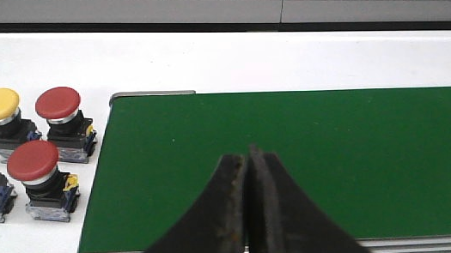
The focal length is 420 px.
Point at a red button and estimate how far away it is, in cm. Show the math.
Pixel: (58, 103)
Opposite edges: (36, 102), (80, 102)
Span in pixels = 80 - 36 = 44 px
Actual span ≈ 3.7 cm
Distance = focal length * actual span / span in pixels = 420 * 3.7 / 44 = 35.3 cm
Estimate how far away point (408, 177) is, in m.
0.34
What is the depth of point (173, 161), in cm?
34.3
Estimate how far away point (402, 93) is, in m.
0.40
